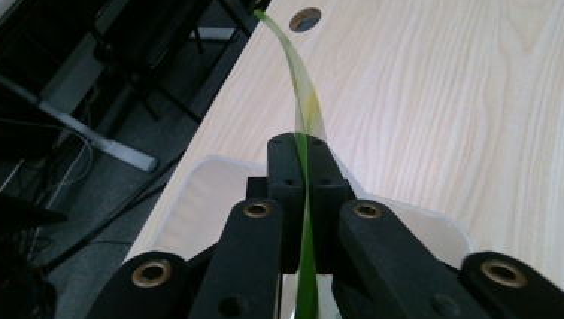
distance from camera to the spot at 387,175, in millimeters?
321
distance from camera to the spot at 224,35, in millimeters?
1626
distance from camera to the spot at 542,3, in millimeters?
342
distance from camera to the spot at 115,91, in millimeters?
1877
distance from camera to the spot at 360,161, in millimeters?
338
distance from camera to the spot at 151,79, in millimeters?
1106
